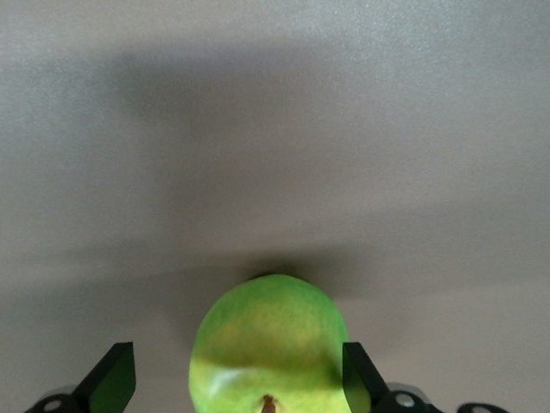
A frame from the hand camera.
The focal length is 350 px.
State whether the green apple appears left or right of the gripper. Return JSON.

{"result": "right"}

